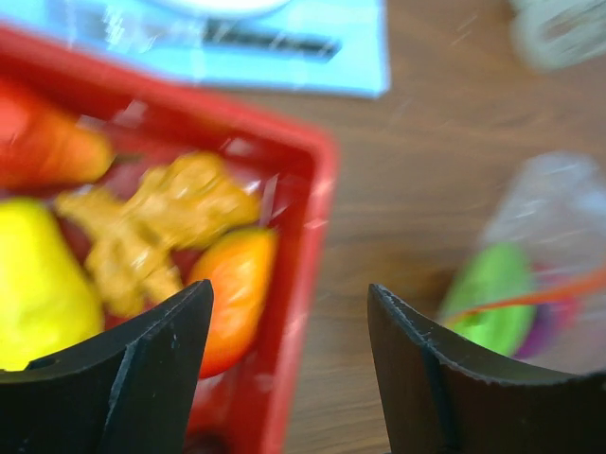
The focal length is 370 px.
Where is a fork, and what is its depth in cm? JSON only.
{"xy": [127, 30], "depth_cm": 26.1}
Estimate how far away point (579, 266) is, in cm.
47.9
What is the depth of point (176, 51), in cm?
27.4
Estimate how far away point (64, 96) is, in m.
0.217
